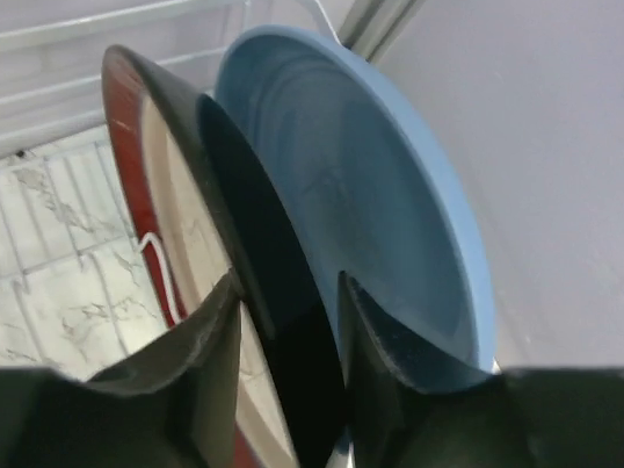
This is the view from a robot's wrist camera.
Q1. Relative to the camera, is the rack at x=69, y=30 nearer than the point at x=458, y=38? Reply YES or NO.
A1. YES.

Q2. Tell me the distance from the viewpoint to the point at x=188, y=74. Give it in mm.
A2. Roughly 299 mm from the viewpoint.

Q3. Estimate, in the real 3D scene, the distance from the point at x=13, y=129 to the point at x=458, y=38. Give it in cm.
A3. Looks like 27.8 cm.

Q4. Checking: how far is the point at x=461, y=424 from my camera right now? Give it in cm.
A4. The depth is 4.8 cm.

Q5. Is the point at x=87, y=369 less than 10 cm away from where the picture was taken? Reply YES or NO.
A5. NO.

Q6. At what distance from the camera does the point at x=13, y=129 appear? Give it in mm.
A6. I'd say 256 mm.

